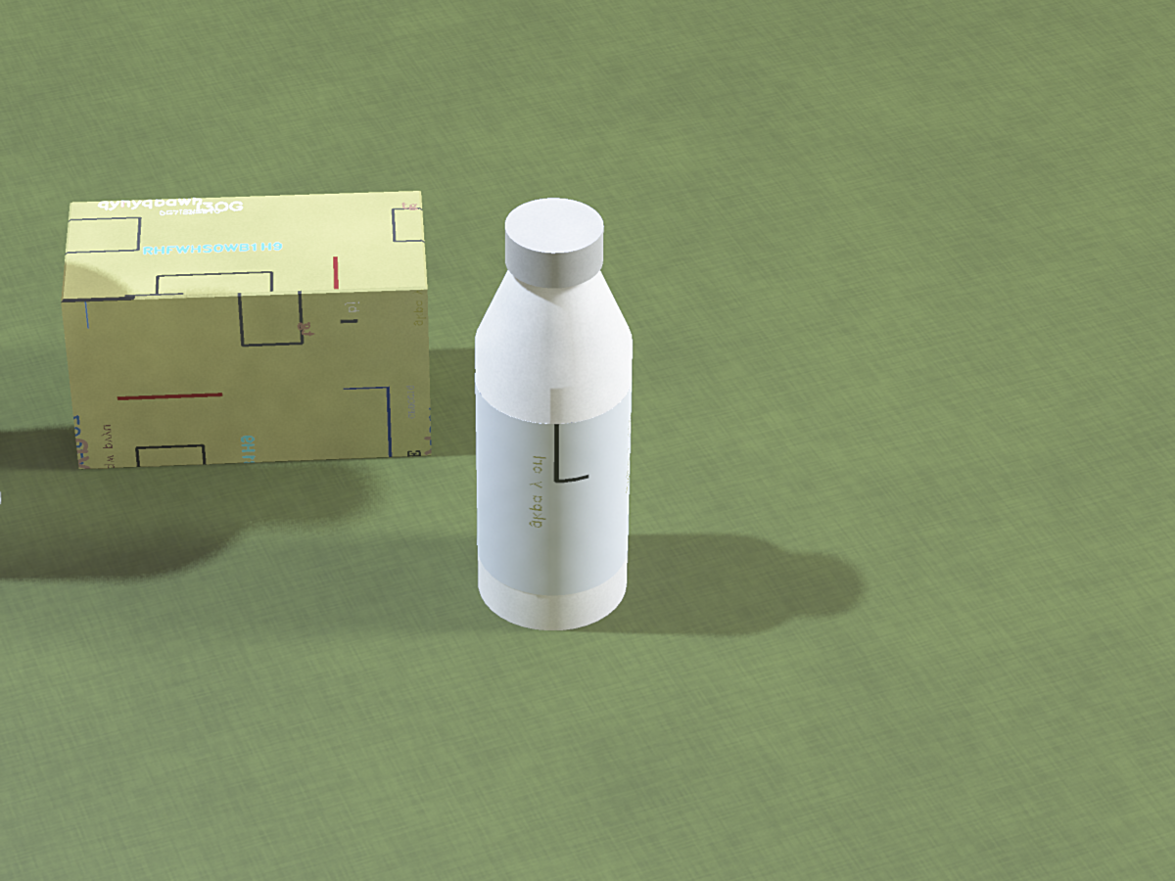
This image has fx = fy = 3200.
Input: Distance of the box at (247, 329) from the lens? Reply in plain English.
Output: Looks like 107.5 cm.
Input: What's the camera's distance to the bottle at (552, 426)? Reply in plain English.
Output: Approximately 99.1 cm.
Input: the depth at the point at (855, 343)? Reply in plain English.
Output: Approximately 117.1 cm.
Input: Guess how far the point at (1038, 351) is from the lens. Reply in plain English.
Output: It's 116.8 cm away.
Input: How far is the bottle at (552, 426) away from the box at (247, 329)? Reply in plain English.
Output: 13.7 cm
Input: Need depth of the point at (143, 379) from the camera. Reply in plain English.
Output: That's 108.5 cm.
